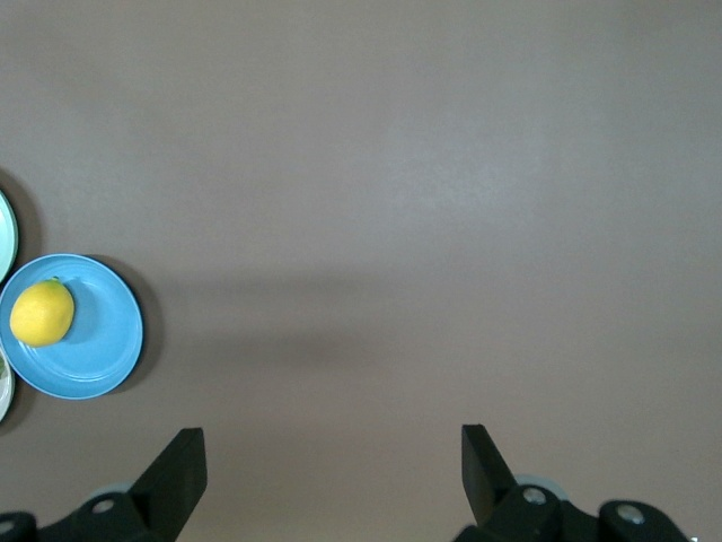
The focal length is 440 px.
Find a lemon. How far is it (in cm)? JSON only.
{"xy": [41, 315], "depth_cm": 53.7}
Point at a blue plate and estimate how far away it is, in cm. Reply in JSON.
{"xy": [94, 358], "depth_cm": 59.3}
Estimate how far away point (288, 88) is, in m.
0.553
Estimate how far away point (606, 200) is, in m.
0.551
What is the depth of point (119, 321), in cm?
58.6
